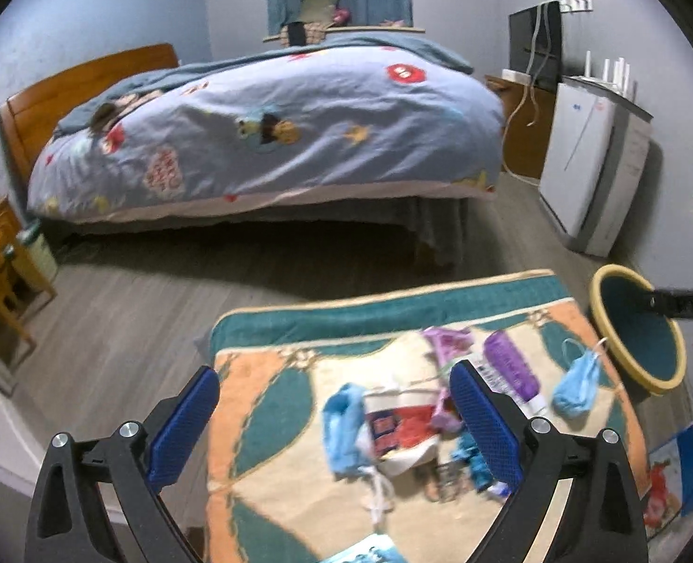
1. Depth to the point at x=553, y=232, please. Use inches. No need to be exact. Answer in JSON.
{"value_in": 35}
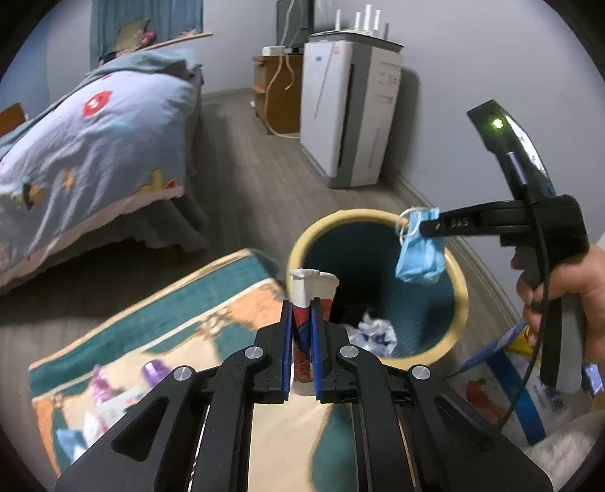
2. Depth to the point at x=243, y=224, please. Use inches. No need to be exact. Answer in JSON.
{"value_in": 29}
